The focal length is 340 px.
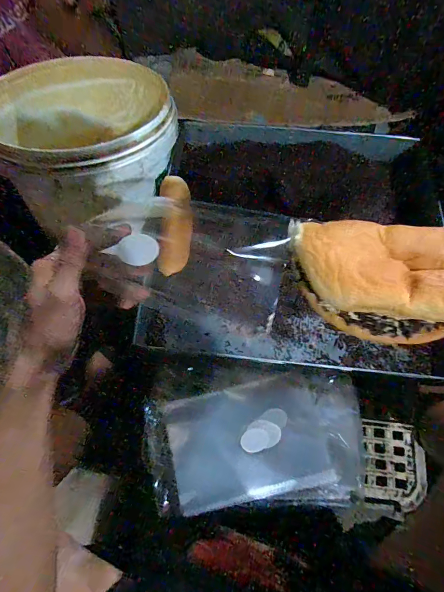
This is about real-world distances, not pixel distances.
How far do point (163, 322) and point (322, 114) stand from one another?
0.50m

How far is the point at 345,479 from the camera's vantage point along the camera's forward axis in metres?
0.46

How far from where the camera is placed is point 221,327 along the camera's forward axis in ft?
1.83

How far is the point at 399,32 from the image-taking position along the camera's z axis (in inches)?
21.86

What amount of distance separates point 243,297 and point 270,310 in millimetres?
50

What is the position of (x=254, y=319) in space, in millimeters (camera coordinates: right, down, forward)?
(53, 39, 569)

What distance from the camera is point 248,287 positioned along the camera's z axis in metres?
0.58

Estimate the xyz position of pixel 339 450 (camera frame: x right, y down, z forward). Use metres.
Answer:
(0.163, 0.214, 0.475)

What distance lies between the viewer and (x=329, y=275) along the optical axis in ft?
0.70

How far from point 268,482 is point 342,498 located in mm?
99

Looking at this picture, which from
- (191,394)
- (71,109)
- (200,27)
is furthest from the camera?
(71,109)

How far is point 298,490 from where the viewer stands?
1.547ft

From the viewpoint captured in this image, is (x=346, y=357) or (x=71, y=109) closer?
(x=346, y=357)

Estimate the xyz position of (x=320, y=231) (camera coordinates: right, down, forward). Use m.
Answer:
(0.065, -0.043, 0.228)

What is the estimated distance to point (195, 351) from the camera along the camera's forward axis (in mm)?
532

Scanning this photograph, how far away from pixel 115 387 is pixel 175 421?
3.95 inches

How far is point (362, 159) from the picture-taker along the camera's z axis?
0.66 meters

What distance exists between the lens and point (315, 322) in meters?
0.55

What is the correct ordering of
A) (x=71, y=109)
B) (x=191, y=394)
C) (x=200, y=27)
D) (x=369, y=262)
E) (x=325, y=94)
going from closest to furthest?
(x=369, y=262) → (x=191, y=394) → (x=200, y=27) → (x=325, y=94) → (x=71, y=109)

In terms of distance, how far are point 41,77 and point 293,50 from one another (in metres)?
0.48

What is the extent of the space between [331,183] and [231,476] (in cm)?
57.0

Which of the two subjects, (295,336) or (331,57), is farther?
(331,57)

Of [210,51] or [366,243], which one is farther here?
[210,51]
